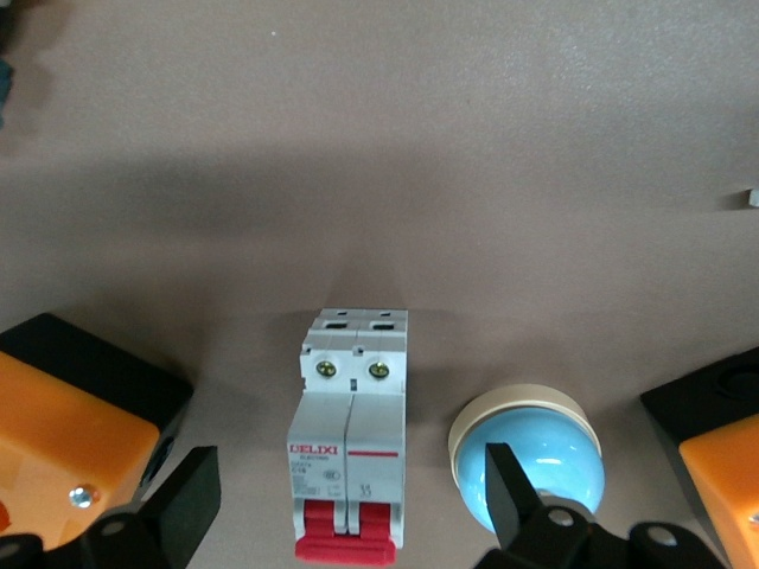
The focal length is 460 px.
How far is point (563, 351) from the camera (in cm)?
19.0
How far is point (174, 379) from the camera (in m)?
0.21
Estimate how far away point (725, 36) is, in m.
0.15
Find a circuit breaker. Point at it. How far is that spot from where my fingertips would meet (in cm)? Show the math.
Where the fingertips would meet: pixel (352, 453), depth ≈ 16.4 cm
Circuit breaker: pixel (346, 439), depth ≈ 13.6 cm
Forward = object depth - fingertip depth = 13.6 - 16.4 = -2.8 cm
Right of the fingertips ≈ 0.0 cm
Down from the fingertips ≈ -1.4 cm
Distance = √(forward² + right² + down²) = √((-2.8)² + 0.0² + (-1.4)²) = 3.1 cm
